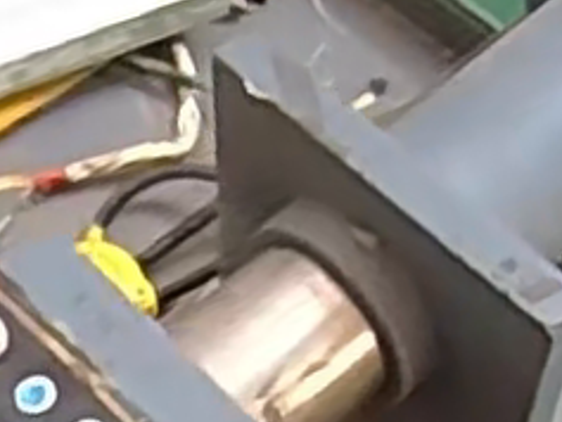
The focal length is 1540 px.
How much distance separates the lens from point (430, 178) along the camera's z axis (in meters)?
0.66

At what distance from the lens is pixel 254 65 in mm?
678

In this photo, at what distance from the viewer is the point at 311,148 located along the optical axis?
26.12 inches

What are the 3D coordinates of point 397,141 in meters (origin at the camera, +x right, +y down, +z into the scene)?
(0.051, -0.031, 0.672)

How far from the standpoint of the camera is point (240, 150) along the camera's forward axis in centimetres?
71.5

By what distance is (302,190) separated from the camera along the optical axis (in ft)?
2.25

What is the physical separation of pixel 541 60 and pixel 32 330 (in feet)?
0.96

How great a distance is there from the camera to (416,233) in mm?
647

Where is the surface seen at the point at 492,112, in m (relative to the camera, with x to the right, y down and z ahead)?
(0.096, -0.045, 0.702)

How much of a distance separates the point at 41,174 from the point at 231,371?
0.36 metres

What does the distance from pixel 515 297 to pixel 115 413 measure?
0.17m

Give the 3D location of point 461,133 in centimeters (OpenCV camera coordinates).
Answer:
(8.1, -3.5, 69.0)

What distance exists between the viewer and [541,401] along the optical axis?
0.65 m

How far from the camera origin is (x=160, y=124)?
1.02 m

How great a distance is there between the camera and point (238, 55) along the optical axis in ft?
2.23
